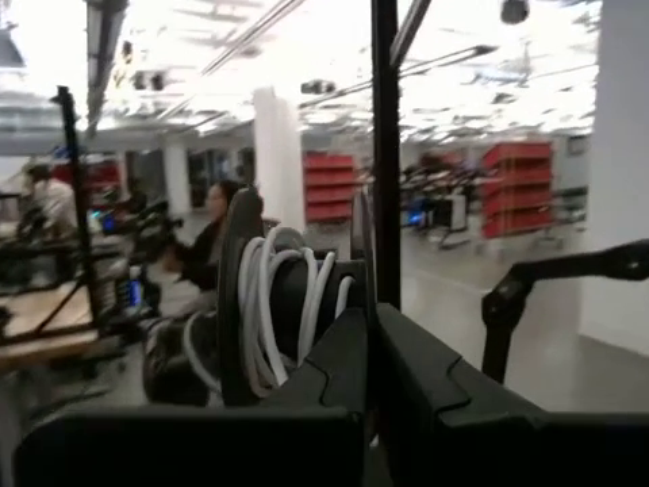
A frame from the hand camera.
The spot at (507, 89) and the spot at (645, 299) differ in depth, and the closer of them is the spot at (645, 299).
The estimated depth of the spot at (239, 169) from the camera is 5.59 m.
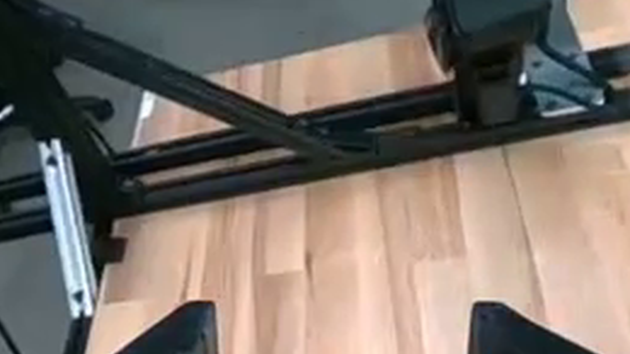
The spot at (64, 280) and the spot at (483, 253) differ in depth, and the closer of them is the spot at (483, 253).
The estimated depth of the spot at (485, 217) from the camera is 0.63 m.
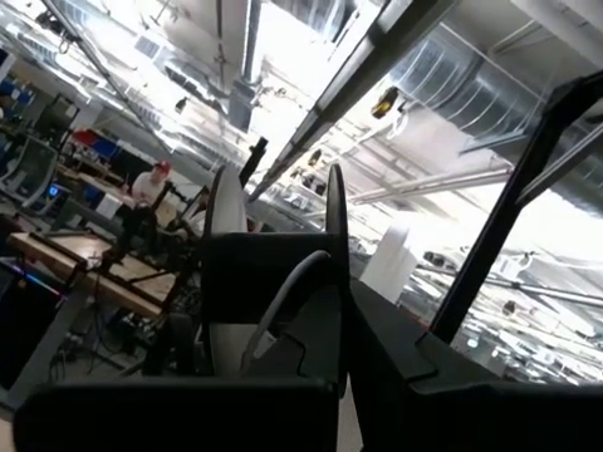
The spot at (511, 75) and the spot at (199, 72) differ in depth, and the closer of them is the spot at (511, 75).
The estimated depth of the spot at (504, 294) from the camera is 5.23 m.
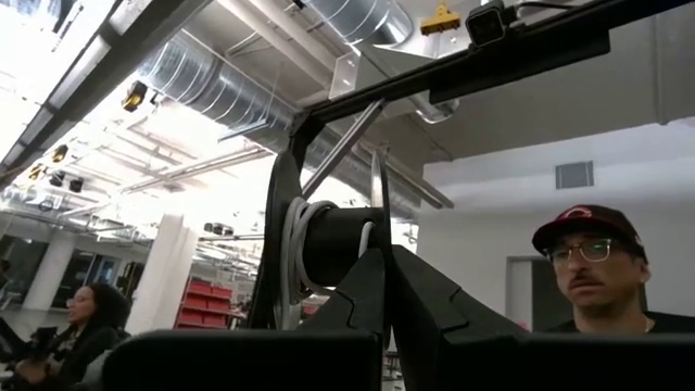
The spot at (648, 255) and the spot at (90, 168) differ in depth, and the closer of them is the spot at (648, 255).
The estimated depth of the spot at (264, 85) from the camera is 2.93 m.
